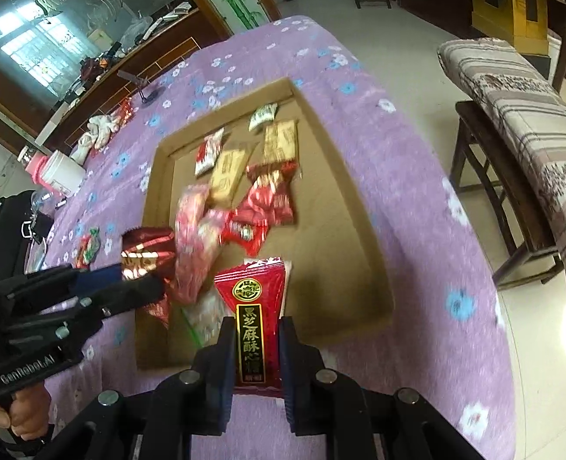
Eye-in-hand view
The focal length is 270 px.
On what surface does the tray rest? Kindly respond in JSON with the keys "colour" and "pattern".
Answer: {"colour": "purple", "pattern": "floral"}
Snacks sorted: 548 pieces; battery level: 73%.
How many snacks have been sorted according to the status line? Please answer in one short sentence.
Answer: According to the status line, 548 pieces have been sorted.
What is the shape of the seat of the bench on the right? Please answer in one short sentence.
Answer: The seat of the bench is long and roughly rectangular.
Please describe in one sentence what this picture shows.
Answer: Black grippers hold wrapped snacks near a brown tray containing several more wrapped items, with a bench visible to the right.
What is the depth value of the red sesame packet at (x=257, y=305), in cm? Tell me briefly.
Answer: Estimated at 11.6 centimeters.
